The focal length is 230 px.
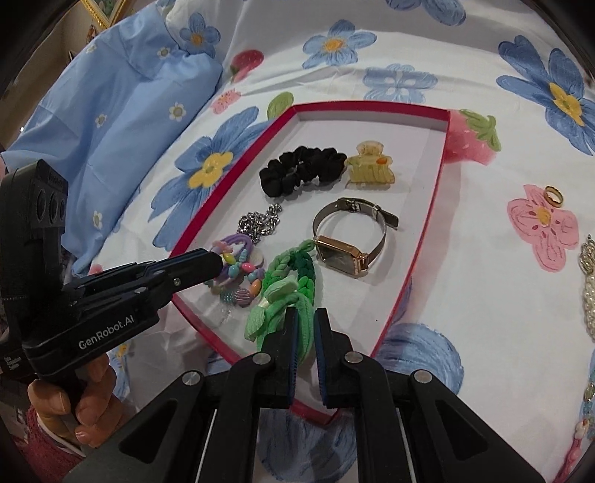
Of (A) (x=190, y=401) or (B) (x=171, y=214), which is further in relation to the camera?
(B) (x=171, y=214)

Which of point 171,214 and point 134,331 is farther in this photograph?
point 171,214

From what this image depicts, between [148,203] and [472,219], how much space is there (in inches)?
19.00

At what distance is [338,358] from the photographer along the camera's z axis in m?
0.079

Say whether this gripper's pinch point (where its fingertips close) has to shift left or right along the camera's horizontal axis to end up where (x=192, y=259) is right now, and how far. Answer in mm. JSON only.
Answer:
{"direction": "left", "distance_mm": 74}

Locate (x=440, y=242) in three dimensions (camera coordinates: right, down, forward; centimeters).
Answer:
(9.6, -0.8, 13.8)

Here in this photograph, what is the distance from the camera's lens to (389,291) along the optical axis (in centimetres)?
14.0

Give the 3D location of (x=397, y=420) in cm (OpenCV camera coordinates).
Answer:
(2.6, 4.6, 4.7)

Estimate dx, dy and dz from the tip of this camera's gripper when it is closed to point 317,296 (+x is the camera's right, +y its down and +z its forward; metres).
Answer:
(0.009, -0.007, 0.028)

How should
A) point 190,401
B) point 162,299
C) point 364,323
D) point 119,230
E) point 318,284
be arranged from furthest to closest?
point 119,230
point 318,284
point 364,323
point 162,299
point 190,401

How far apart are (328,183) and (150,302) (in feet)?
0.583

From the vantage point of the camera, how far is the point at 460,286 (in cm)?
11.8

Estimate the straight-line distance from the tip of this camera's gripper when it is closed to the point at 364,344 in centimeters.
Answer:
4.1

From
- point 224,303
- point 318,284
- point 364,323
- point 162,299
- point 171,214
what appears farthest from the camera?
point 171,214

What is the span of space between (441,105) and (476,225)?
18.2 cm

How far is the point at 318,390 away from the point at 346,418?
2.6cm

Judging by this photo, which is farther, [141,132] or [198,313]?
[141,132]

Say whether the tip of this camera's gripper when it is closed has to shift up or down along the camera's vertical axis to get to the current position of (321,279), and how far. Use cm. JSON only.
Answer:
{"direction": "up", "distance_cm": 1.9}

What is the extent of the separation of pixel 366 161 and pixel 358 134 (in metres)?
0.082

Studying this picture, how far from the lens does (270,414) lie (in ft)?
0.395

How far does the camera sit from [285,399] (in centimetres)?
6.4

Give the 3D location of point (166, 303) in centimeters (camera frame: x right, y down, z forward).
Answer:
(-7.8, 2.8, 11.2)

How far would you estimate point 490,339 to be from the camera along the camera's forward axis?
0.094 metres

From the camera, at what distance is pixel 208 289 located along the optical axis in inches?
7.82

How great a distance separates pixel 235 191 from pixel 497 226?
262 mm

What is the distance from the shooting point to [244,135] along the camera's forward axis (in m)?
0.319

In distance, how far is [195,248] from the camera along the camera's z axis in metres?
0.230
